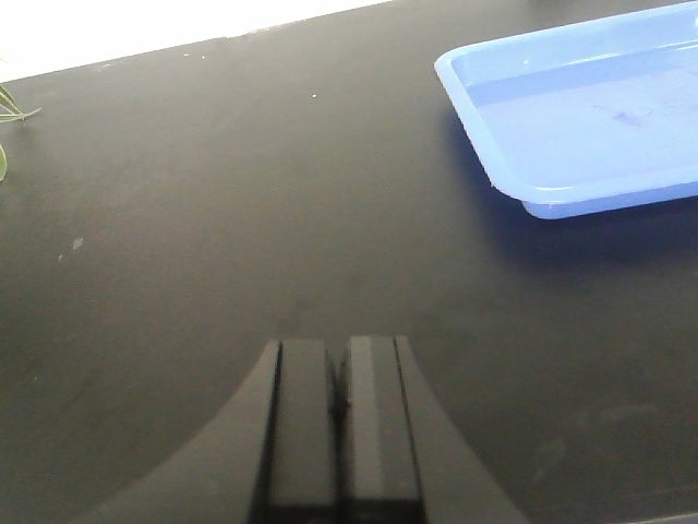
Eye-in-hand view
(1) Estimate the true distance between the spot at pixel (289, 326) and the spot at pixel (136, 183).
A) 125 mm
B) 62 mm
C) 252 mm
Solution: C)
(2) the spot at pixel (289, 326) or the spot at pixel (417, 166) nearer to camera
A) the spot at pixel (417, 166)
B) the spot at pixel (289, 326)
Solution: B)
(3) I'd like to know the distance between the spot at pixel (417, 166) and the spot at pixel (387, 466).
A) 541 mm
B) 346 mm
Solution: B)
(4) What's the depth to the spot at pixel (136, 183)?
A) 893 mm
B) 477 mm
C) 255 mm
Solution: B)
(5) What's the as-the-crow-flies distance from the spot at pixel (397, 323) to the spot at pixel (60, 504)?
A) 179 mm
B) 121 mm
Solution: A)
(6) Need the closer of the spot at pixel (397, 323) and the spot at pixel (413, 21) to the camera.
A) the spot at pixel (413, 21)
B) the spot at pixel (397, 323)
Solution: B)
(7) The spot at pixel (387, 466) and the spot at pixel (60, 504): how much farther off is the second one?
A) 168 mm
B) 368 mm
Solution: A)
